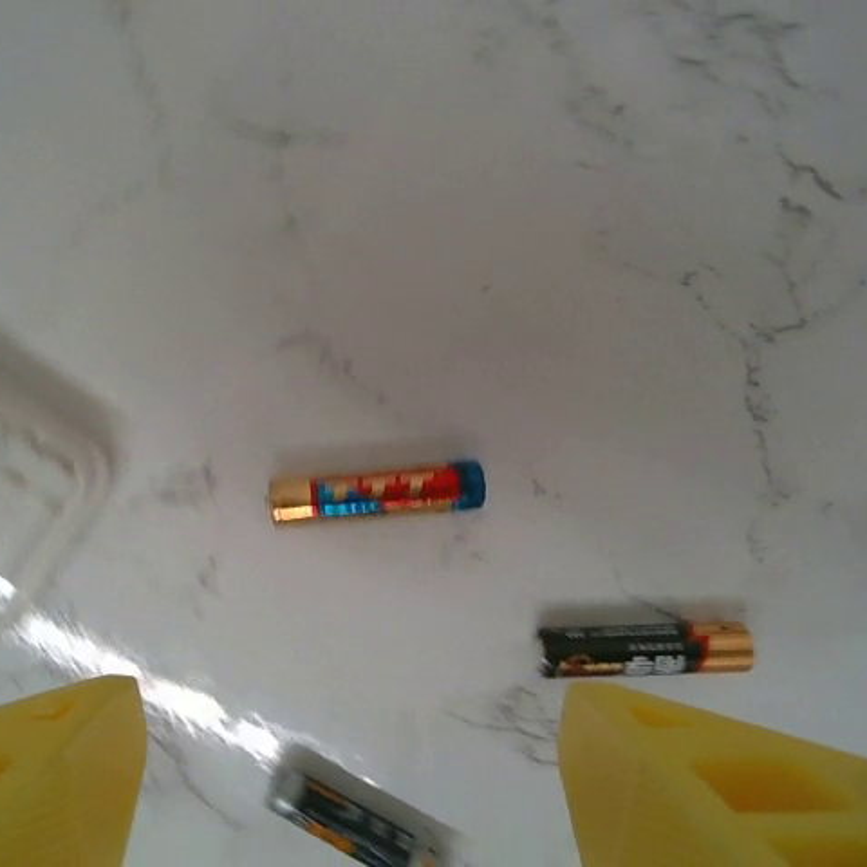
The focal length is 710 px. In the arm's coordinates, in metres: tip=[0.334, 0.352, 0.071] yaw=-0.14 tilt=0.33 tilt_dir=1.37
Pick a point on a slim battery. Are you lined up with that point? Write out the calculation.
Slim battery: at (306, 802)
Where the gripper would land: (348, 583)
Offset right in the image ~ -0.009 m
Offset up in the image ~ -0.045 m
Image right, in the arm's axes = (cos(yaw), sin(yaw)) = (cos(-0.14), sin(-0.14)) = (0.990, -0.140)
Image up, in the arm's axes = (-sin(yaw), cos(yaw)) = (0.140, 0.990)
Move = offset right * image right + offset up * image up = -0.009 * (0.990, -0.140) + (-0.045) * (0.140, 0.990) = (-0.015, -0.043) m
New position = tip + move = (0.334, 0.352) + (-0.015, -0.043) = (0.319, 0.309) m
Length of the move = sqrt((-0.015)**2 + (-0.043)**2) = 0.046 m
Lined up (within 0.02 m)? 0.046 >= 0.02, so no
